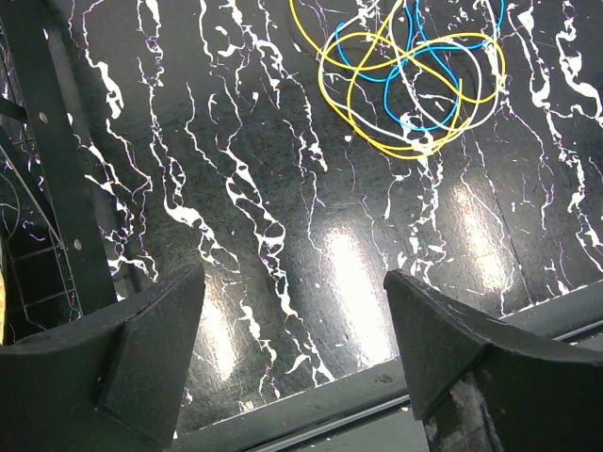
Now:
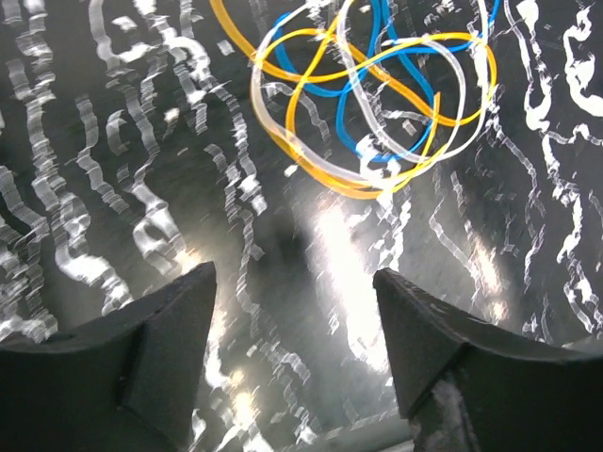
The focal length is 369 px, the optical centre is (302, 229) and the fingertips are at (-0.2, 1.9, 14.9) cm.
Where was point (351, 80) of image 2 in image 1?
[394, 69]
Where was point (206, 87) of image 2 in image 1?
[280, 77]
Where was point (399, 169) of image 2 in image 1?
[434, 136]
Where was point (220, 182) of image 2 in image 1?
[295, 145]
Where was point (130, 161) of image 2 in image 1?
[223, 130]
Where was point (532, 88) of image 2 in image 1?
[534, 77]
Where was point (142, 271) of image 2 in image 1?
[231, 215]
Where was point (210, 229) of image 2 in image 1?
[286, 182]
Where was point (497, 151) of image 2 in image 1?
[511, 123]
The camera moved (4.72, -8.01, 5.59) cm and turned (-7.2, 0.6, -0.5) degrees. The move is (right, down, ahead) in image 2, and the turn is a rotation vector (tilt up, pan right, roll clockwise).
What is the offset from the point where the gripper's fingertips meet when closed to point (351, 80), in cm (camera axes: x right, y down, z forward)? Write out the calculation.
Same point in image 1: (394, 69)
Lens distortion: small
With the camera's turn undone = (394, 69) rotated by (7.2, -0.6, 0.5) degrees = (398, 12)
Disparity in y = 12 − 80 = -68 px
Pixels from centre = 12 − 229 = -217 px
Depth = (focal length × move down − pixels from centre × move ahead) ÷ disparity = (369 × (-8.01) − (-217) × 5.59) ÷ (-68) = (-2955.69 − (-1213.03)) ÷ (-68) = -1742.66 ÷ (-68) = 25.6 cm
Right of the camera = (x − centre x) × depth ÷ focal length = (351 − 302) × 25.6 ÷ 369 = 3.4 cm
Down from the camera = (y − centre y) × depth ÷ focal length = (80 − 229) × 25.6 ÷ 369 = -10.3 cm
From the fingertips = (right, down, depth) − fingertips = (3.4, -10.3, 25.6) − (-0.2, 1.9, 14.9) = (3.6, -12.2, 10.7) cm
Between the fingers? no
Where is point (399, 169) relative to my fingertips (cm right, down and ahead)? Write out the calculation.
Same point in image 1: (434, 136)
Lens distortion: small
With the camera's turn undone = (434, 136) rotated by (7.2, -0.6, 0.5) degrees = (436, 86)
Disparity in y = 86 − 169 = -83 px
Pixels from centre = 86 − 229 = -143 px
Depth = (focal length × move down − pixels from centre × move ahead) ÷ disparity = (369 × (-8.01) − (-143) × 5.59) ÷ (-83) = (-2955.69 − (-799.37)) ÷ (-83) = -2156.32 ÷ (-83) = 26.0 cm
Right of the camera = (x − centre x) × depth ÷ focal length = (399 − 302) × 26.0 ÷ 369 = 6.8 cm
Down from the camera = (y − centre y) × depth ÷ focal length = (169 − 229) × 26.0 ÷ 369 = -4.2 cm
From the fingertips = (right, down, depth) − fingertips = (6.8, -4.2, 26.0) − (-0.2, 1.9, 14.9) = (7.0, -6.1, 11.1) cm
Between the fingers? no
